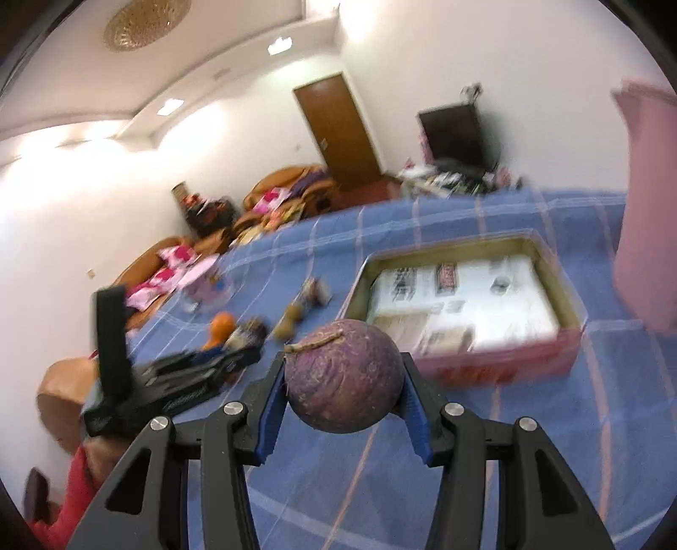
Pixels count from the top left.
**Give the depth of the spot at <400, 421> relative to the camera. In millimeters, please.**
About 177 mm.

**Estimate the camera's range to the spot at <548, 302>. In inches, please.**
About 7.7 in.

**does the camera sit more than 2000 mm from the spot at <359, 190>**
Yep.

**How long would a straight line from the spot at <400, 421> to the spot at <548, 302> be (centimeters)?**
About 18.3 cm.

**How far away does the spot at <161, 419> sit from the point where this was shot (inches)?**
About 2.4 in.

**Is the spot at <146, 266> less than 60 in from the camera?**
Nope.

